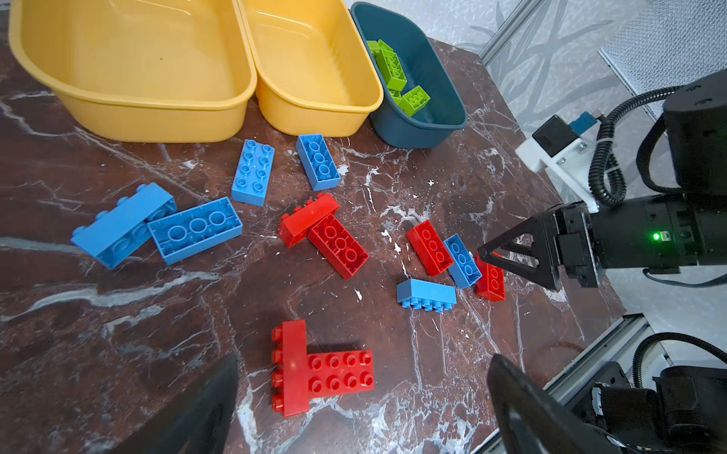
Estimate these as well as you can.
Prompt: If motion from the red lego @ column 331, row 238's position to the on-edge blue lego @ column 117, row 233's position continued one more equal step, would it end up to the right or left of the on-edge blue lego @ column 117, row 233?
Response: left

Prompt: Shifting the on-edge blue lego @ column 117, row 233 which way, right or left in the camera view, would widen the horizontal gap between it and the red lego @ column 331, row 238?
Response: left

